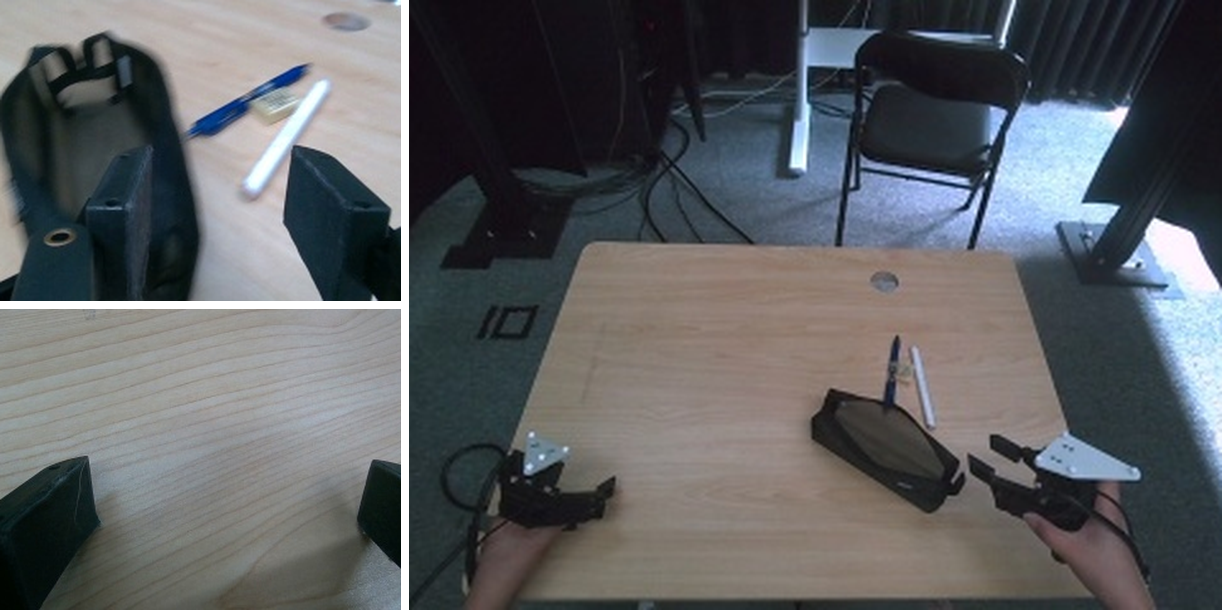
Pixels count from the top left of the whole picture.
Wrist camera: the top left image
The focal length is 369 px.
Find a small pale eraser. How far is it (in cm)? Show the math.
Position in the image: (275, 103)
Endpoints: (257, 114), (295, 95)
Apparent span = √((295 - 257)² + (114 - 95)²) = 42 px
Real span ≈ 3.6 cm
Distance = focal length · real span / apparent span = 369 · 3.6 / 42 = 31.6 cm
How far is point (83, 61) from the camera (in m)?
0.284
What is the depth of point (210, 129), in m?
0.282
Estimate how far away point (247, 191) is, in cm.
23.9
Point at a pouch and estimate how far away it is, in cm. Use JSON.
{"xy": [79, 144], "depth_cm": 27.9}
